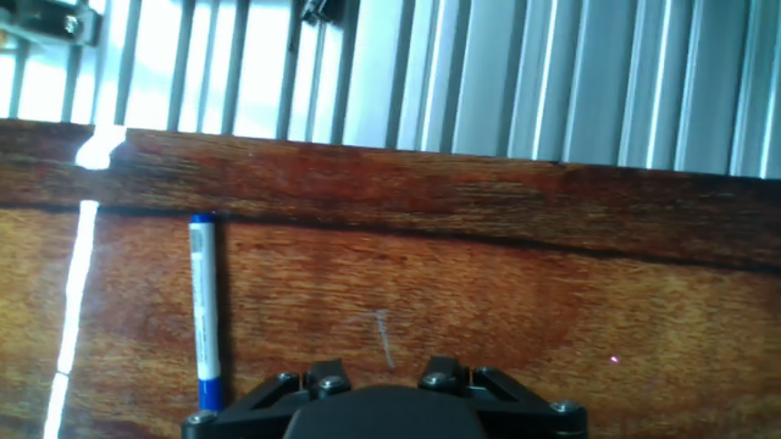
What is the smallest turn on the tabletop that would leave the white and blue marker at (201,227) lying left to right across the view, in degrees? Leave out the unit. 87
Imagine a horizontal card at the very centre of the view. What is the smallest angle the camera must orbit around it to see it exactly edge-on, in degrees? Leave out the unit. 88
